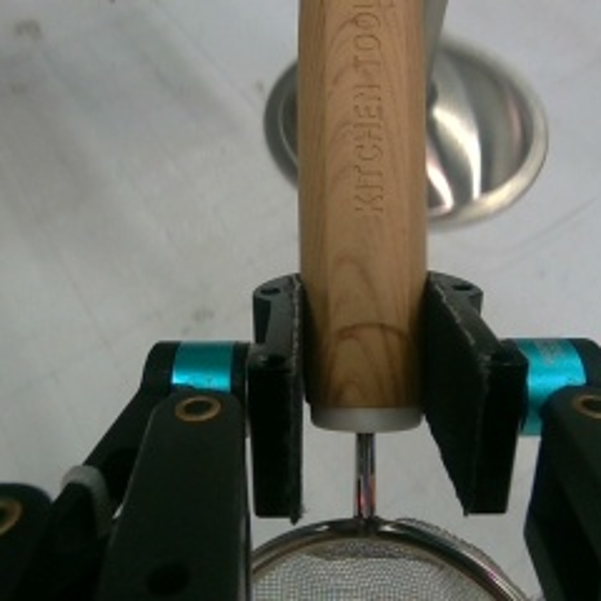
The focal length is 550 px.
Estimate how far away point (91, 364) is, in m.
0.225
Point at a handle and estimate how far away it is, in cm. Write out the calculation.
Location: (361, 179)
Opposite edges: (301, 216), (424, 216)
Apparent span = 424 - 301 = 123 px
Physical span ≈ 2.0 cm
Depth = focal length × physical span / apparent span = 550 × 2.0 / 123 = 8.9 cm
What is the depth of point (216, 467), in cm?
5.2
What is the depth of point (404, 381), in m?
0.084
